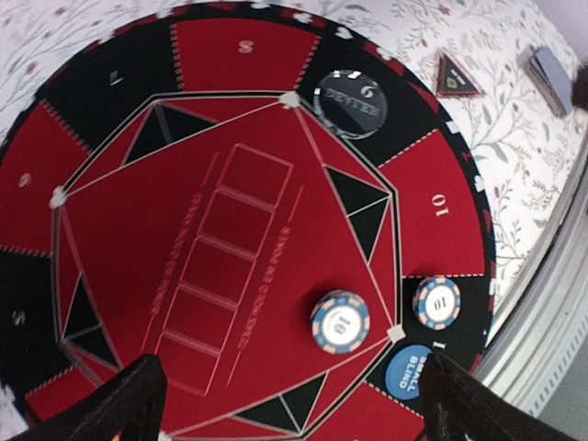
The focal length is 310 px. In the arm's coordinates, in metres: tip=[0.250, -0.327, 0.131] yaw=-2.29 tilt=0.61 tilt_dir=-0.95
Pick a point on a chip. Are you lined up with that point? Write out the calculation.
Chip: at (340, 319)
Where the gripper would land if it went straight down: (266, 314)
Offset right in the image ≈ 0.048 m
Offset up in the image ≈ -0.002 m
Image right, in the arm's axes = (cos(yaw), sin(yaw)) = (cos(-2.29), sin(-2.29)) = (-0.659, -0.752)
Image up, in the arm's axes = (-sin(yaw), cos(yaw)) = (0.752, -0.659)
Move = offset right · image right + offset up · image up = 0.048 · (-0.659, -0.752) + (-0.002) · (0.752, -0.659) = (-0.033, -0.035) m
Goal = tip + move = (0.250, -0.327) + (-0.033, -0.035) = (0.217, -0.362) m
Distance to move = √((-0.033)² + (-0.035)²) = 0.048 m
Lined up (within 0.02 m)? 0.048 ≥ 0.02, so no
